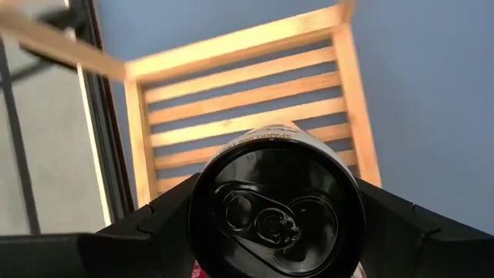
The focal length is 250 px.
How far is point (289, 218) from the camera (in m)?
0.08
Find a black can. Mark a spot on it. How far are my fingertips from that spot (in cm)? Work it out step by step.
Where the fingertips would meet: pixel (272, 185), depth ~ 11.0 cm
Black can: pixel (276, 215), depth ~ 7.8 cm
Forward = object depth - fingertip depth = 7.8 - 11.0 = -3.2 cm
Right of the fingertips ~ -0.2 cm
Down from the fingertips ~ 0.4 cm
Distance = sqrt(forward**2 + right**2 + down**2) = sqrt((-3.2)**2 + (-0.2)**2 + 0.4**2) = 3.2 cm
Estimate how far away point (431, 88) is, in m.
0.23
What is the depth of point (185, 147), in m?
0.29
